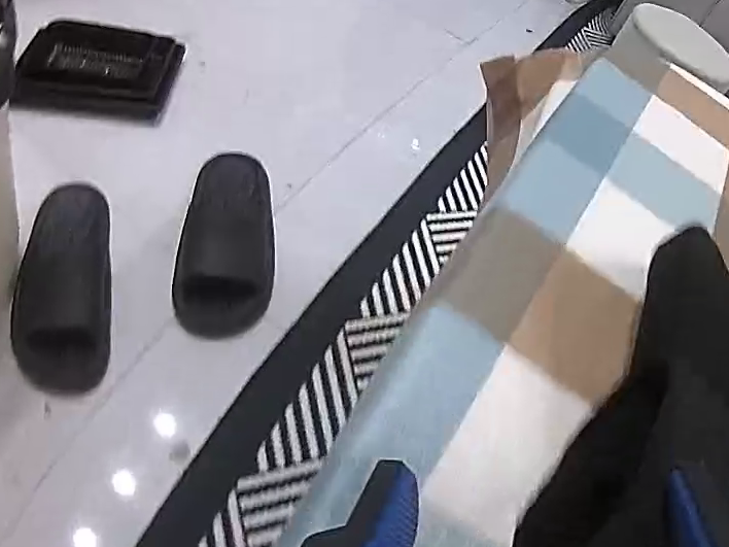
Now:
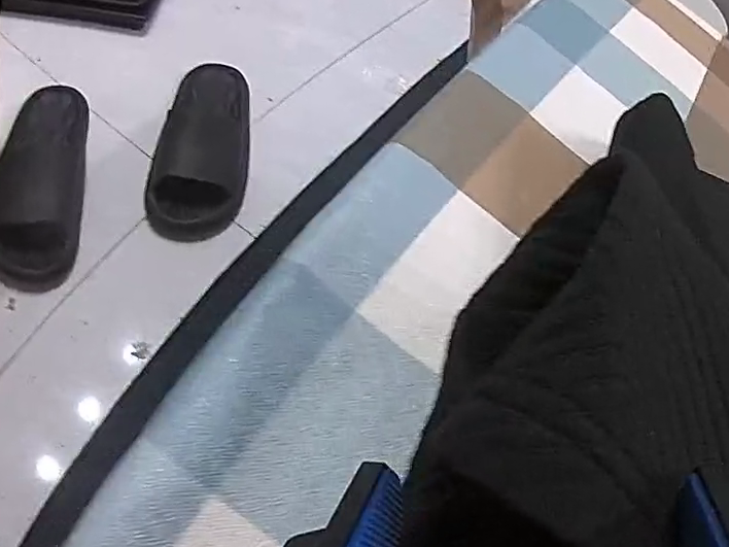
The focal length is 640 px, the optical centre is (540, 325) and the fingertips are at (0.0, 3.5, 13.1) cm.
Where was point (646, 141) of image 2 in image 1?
[687, 288]
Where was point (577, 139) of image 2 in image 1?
[613, 264]
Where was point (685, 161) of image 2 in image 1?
[722, 290]
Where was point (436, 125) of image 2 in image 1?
[475, 275]
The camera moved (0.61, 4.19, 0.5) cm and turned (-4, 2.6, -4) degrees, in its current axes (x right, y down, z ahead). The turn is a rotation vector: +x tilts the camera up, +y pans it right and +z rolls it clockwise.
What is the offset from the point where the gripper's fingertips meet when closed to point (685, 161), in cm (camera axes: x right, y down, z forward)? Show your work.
Match in image 1: (722, 290)
Lens distortion: small
Corrected for the turn = (722, 290) rotated by (4, -2.6, 4) degrees = (695, 257)
Parallax in y = 257 - 161 = 96 px
Pixels from centre = 257 - 325 = -68 px
Depth = (focal length * move down - pixels from centre * move ahead) / parallax = (640 * 4.19 - (-68) * 0.5) / 96 = (2681.6 - (-34)) / 96 = 2715.6 / 96 = 28.3 cm
Right of the camera: about 6.7 cm
Down from the camera: about -7.5 cm
Offset = (right, down, depth) - fingertips = (6.7, -7.5, 28.3) - (0.0, 3.5, 13.1) = (6.7, -11.0, 15.2) cm
Between the fingers? no
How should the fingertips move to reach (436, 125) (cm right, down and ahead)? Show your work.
Match in image 1: (475, 275)
Lens distortion: too large to triangulate
Depth by eye: about 24.8 cm
Right of the camera: about -4.2 cm
Down from the camera: about -8.1 cm
Offset = (right, down, depth) - fingertips = (-4.2, -8.1, 24.8) - (0.0, 3.5, 13.1) = (-4.2, -11.6, 11.7) cm
Between the fingers? no
